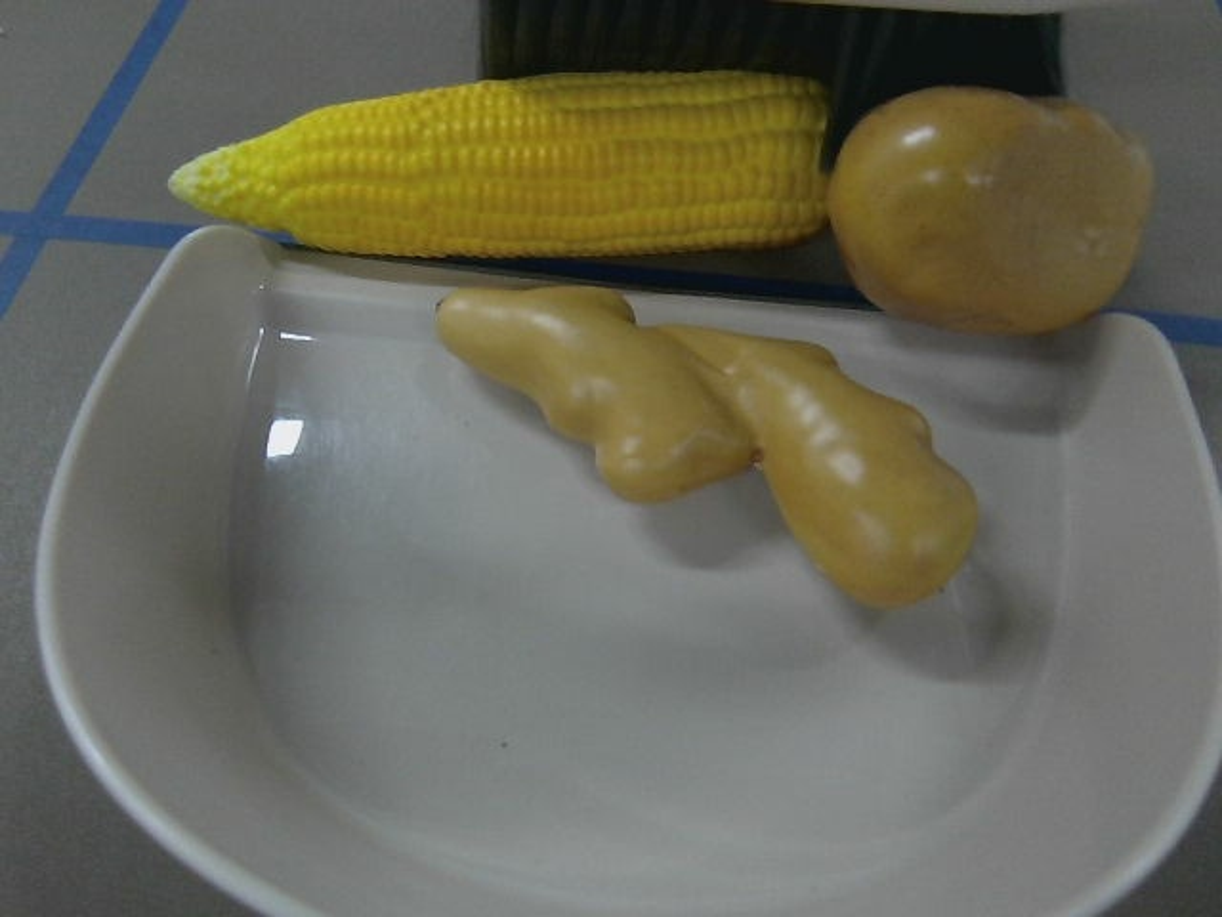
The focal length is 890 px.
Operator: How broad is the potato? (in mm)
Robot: 72 millimeters
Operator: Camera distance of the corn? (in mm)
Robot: 225 millimeters
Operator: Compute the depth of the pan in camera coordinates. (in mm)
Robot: 191 millimeters
